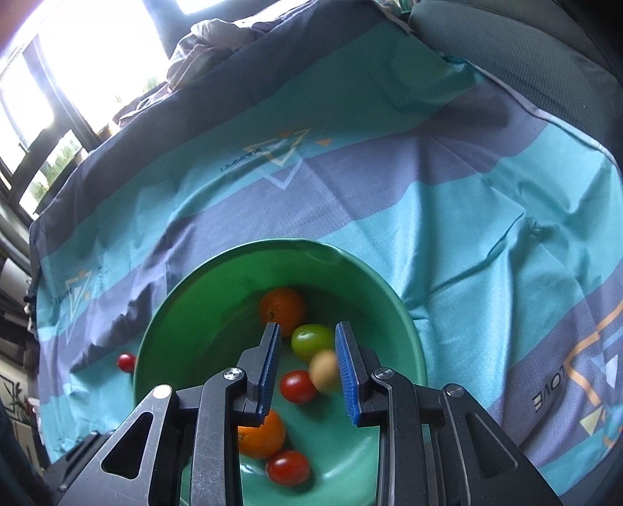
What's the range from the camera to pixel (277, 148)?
The estimated depth of pixel (277, 148) from the camera is 15.7 inches.
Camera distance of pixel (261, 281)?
From the lens, pixel (261, 281) is about 8.2 inches away.
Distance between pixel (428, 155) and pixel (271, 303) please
A straight line from pixel (428, 155) to pixel (271, 303) would be 12.8 inches long.
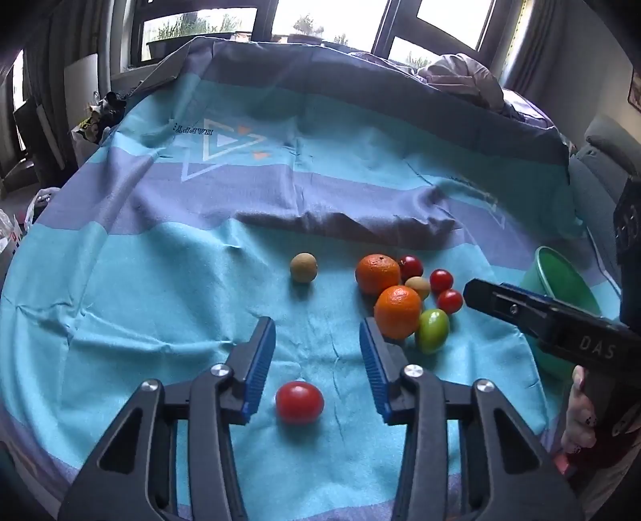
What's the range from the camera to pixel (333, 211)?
The estimated depth of pixel (333, 211) from the camera is 10.2 inches.
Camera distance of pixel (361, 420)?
From the lens, pixel (361, 420) is about 6.0 inches away.
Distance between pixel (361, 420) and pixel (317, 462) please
A straight line from pixel (361, 420) to pixel (317, 462) would be 1.8 inches long.
